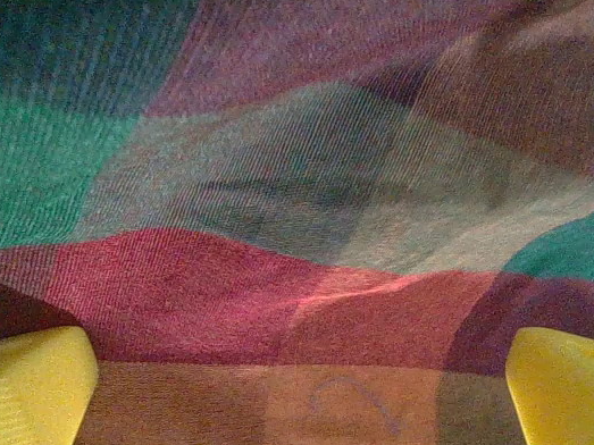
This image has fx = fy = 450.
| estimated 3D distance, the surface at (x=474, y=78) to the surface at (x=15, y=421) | 106mm |
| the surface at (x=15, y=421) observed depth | 72mm |
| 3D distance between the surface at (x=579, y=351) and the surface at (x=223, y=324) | 73mm |
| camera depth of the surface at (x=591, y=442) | 70mm |
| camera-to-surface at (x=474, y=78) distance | 93mm |
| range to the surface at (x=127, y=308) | 94mm |
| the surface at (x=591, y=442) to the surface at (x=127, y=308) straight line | 87mm |
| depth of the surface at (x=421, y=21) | 84mm |
